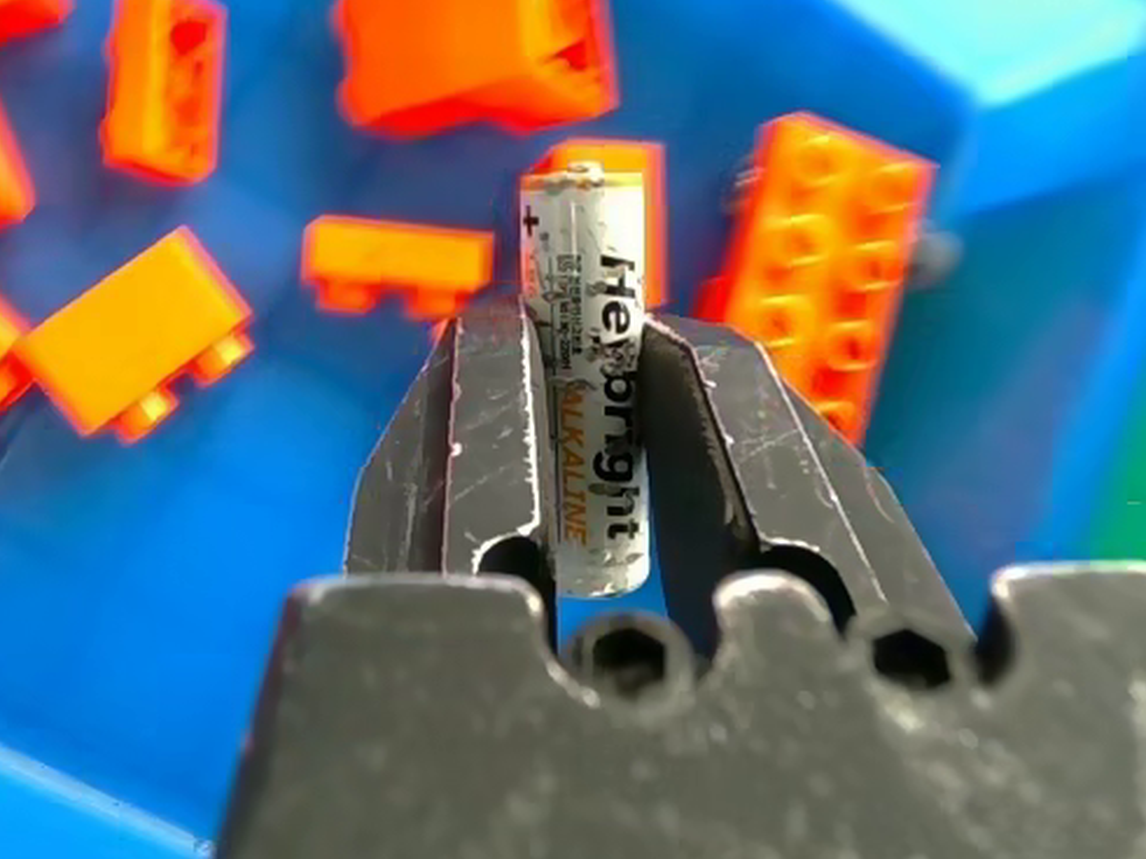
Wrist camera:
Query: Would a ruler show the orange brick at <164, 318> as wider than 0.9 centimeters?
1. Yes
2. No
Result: 1
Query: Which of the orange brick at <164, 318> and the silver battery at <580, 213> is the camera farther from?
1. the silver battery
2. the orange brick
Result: 2
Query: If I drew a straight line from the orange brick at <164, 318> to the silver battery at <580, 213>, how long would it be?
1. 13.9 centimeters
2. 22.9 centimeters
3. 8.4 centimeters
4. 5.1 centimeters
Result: 3
